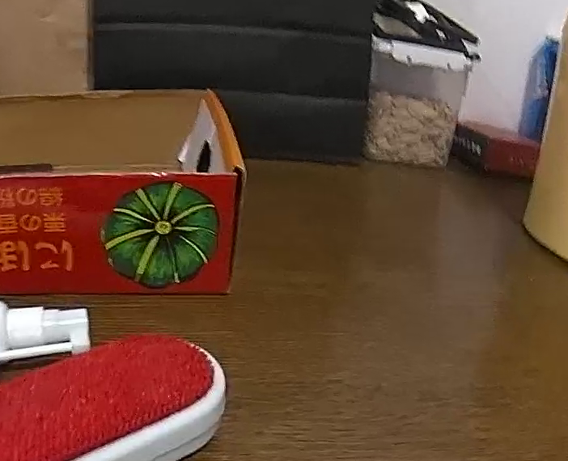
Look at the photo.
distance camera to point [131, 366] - 8.2 in
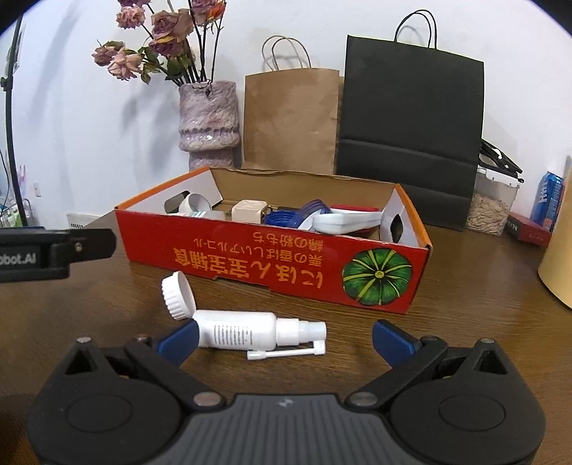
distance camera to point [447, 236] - 15.4 in
